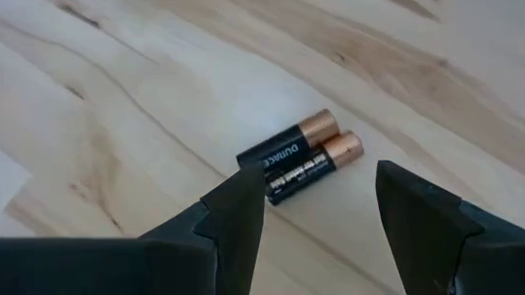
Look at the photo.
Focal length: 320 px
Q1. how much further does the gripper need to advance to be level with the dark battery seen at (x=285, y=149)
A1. About 3.2 cm.

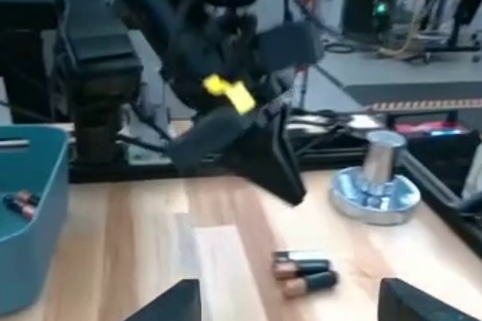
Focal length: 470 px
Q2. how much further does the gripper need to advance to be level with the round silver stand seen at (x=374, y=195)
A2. About 39.1 cm.

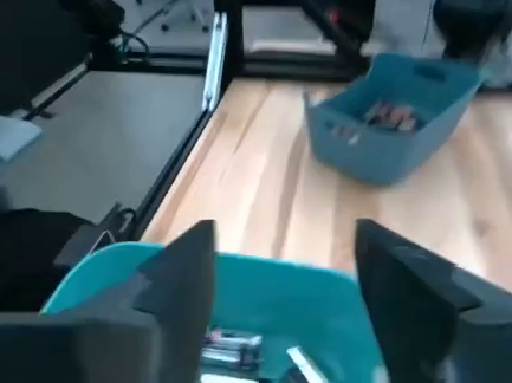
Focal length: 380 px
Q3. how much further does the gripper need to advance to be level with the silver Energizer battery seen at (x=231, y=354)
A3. About 11.3 cm.

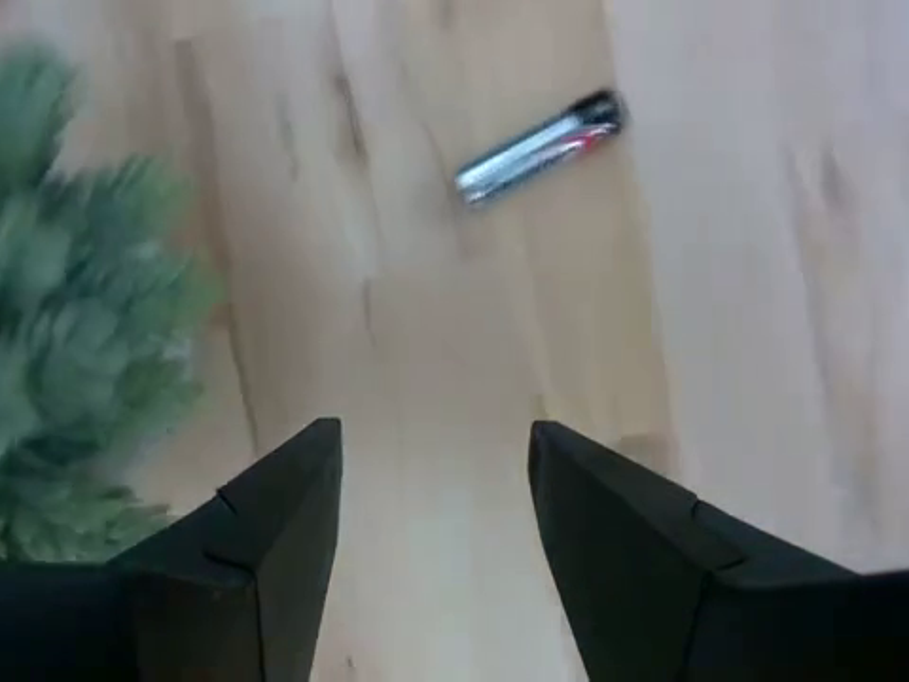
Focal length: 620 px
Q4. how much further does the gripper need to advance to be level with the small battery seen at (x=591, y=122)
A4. About 10.2 cm.

